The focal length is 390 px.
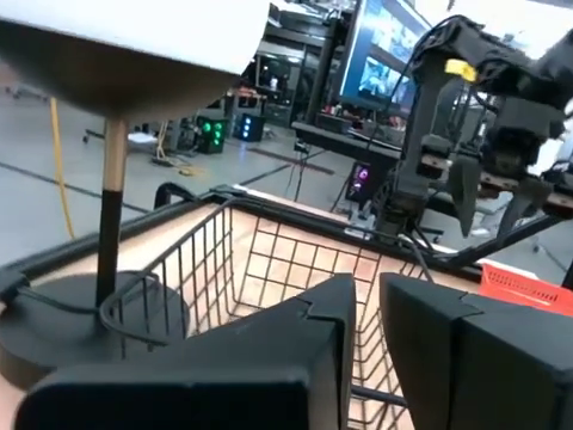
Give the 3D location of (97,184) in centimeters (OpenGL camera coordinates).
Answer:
(-151.2, 24.5, -328.2)

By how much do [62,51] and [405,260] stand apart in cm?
63.7

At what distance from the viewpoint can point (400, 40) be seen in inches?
58.25

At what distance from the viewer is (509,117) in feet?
1.200

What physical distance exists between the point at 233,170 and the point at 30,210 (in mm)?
2364

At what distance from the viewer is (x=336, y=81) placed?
133.3 cm

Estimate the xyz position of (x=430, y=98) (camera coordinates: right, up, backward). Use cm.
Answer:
(26.2, 21.2, -68.0)

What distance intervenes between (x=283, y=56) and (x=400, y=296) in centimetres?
546.8

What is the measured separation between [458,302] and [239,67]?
26.1 centimetres

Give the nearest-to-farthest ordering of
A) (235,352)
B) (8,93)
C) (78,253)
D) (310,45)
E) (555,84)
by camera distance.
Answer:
1. (235,352)
2. (555,84)
3. (78,253)
4. (310,45)
5. (8,93)

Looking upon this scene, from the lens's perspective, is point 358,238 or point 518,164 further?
point 358,238

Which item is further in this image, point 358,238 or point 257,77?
point 257,77

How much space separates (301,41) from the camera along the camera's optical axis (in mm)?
4980

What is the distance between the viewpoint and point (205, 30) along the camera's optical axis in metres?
0.249

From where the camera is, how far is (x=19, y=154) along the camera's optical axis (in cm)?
354.3

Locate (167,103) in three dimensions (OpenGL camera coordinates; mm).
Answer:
(-81, 77, -276)

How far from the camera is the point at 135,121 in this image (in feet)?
0.992

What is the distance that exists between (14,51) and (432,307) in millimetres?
273

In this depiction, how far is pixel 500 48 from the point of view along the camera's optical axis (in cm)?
45.8

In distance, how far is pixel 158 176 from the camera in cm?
384.3

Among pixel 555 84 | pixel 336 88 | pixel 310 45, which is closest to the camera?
pixel 555 84

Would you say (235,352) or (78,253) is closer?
(235,352)

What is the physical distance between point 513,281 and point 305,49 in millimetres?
4910
